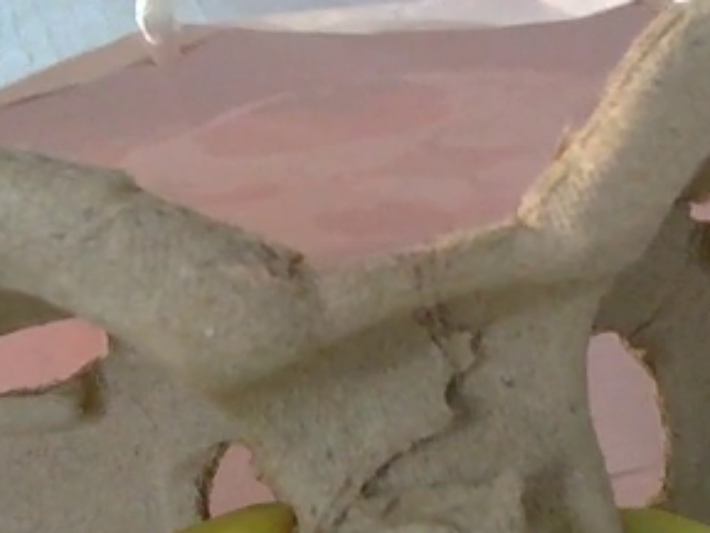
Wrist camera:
Which is closer to where the photo was taken from, the surface at [23, 45] or the surface at [154, 396]?
the surface at [154, 396]
Is the separation between the surface at [531, 477] and the camera under 4 centimetres? Return a boolean.
false
Find the depth of the surface at [43, 218]. In cm, please. A rough figure will do.
7 centimetres
